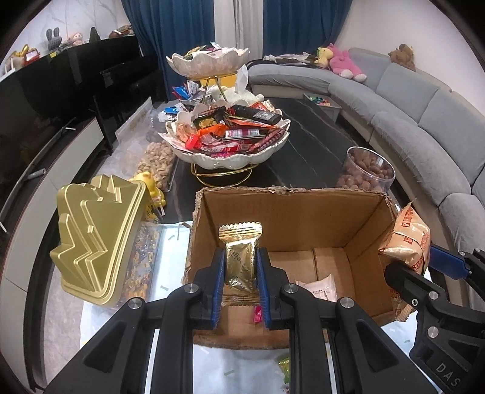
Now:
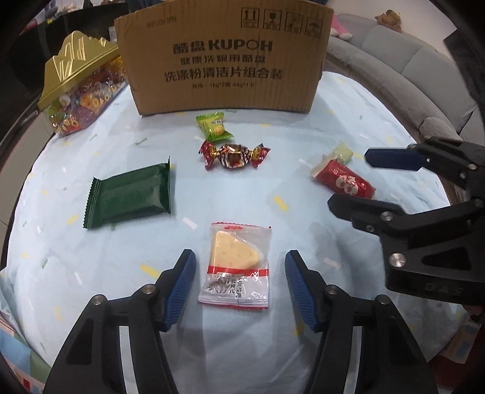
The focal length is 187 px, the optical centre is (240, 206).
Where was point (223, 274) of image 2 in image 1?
out of view
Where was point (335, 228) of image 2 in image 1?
out of view
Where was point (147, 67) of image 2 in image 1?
hidden
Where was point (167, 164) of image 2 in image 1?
out of view
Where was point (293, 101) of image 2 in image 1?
hidden
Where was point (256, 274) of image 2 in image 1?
out of view
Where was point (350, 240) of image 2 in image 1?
out of view
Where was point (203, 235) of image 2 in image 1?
out of view
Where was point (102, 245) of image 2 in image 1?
out of view
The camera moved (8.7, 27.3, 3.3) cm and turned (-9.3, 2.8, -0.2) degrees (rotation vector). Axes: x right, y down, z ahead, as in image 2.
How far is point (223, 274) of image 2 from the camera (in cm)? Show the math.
Match in image 1: out of view, so can't triangulate
Depth by eye ≈ 10.9 cm
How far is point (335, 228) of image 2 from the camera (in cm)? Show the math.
Match in image 1: out of view, so can't triangulate
Depth by eye ≈ 13.3 cm
